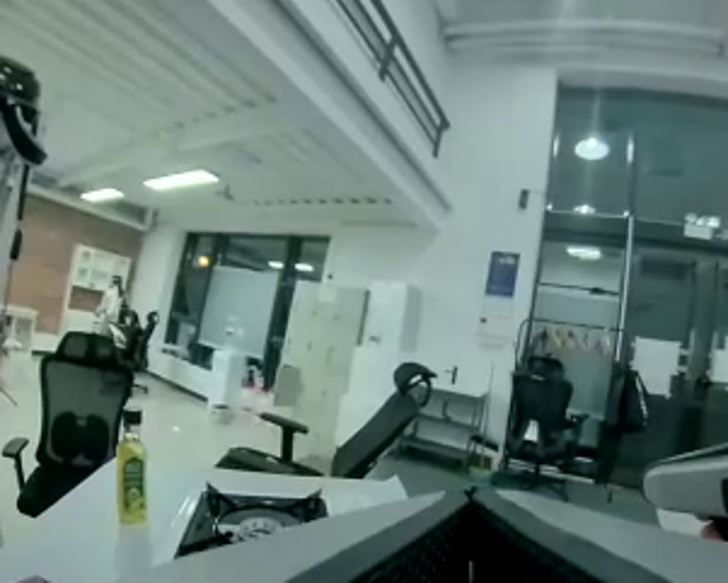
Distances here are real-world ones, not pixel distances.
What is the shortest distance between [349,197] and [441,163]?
3.691 ft

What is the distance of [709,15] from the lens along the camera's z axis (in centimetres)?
217.1

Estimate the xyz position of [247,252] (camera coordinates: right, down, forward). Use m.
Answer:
(-1.726, -0.572, 5.535)

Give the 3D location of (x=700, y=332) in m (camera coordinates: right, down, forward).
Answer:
(3.149, 0.369, 2.531)

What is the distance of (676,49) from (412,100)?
3.010 metres

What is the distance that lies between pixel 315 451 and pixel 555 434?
2.307 metres

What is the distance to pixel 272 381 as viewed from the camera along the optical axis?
15.940 feet

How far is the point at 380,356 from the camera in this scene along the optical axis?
341.8 cm

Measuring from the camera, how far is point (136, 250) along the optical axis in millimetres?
6243

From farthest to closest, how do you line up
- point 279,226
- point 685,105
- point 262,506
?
point 279,226 → point 685,105 → point 262,506

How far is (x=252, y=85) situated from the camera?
2.444 metres

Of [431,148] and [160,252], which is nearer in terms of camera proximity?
[431,148]

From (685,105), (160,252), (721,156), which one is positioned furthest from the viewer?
(160,252)

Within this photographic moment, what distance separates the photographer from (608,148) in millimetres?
3317

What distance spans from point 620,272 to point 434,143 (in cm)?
242.5

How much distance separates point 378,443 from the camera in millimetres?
1301

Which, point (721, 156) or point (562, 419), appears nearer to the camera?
point (562, 419)

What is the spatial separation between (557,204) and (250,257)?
4222 mm

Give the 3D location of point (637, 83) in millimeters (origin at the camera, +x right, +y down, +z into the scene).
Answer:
(2982, -2511, 3150)

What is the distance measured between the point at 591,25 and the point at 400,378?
162.13 inches

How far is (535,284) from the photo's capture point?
10.900 feet

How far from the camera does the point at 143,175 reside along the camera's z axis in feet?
13.597
